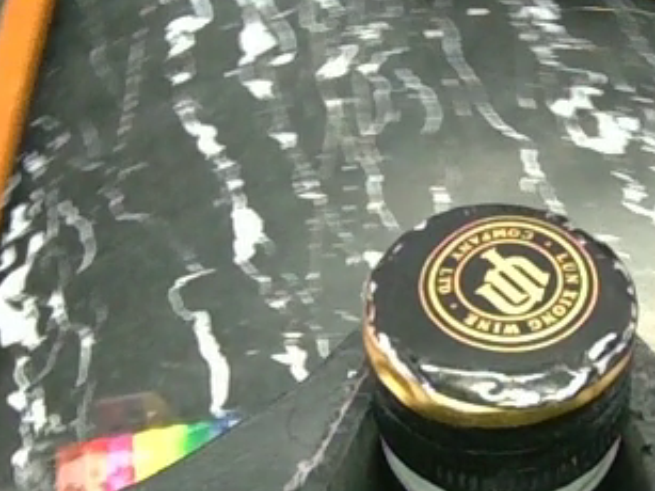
- farther from camera: the spot at (515, 299) or the spot at (220, 33)?
= spot at (220, 33)
- The spot at (267, 223) nearer to the lens than the spot at (308, 428)?
= No.
- the depth at the spot at (348, 35), in centimeters? Round it. Just the number.
= 50
